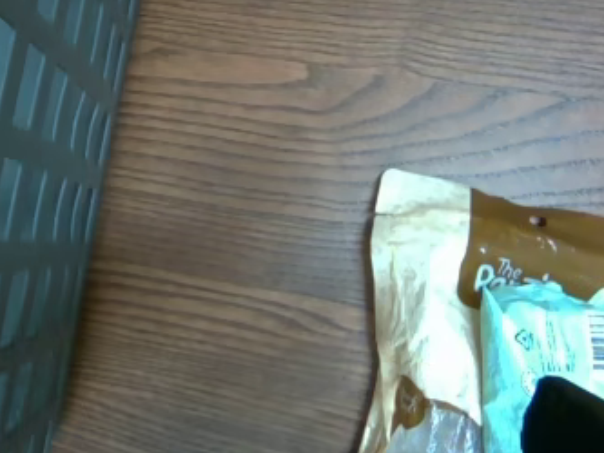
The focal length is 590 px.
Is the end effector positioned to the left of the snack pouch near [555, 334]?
Yes.
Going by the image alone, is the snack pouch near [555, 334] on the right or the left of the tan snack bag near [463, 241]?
Right.
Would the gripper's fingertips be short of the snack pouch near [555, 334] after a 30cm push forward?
No.
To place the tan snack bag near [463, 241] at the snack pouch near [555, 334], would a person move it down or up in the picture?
Down.
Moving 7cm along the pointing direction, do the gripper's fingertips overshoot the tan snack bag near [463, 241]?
No.
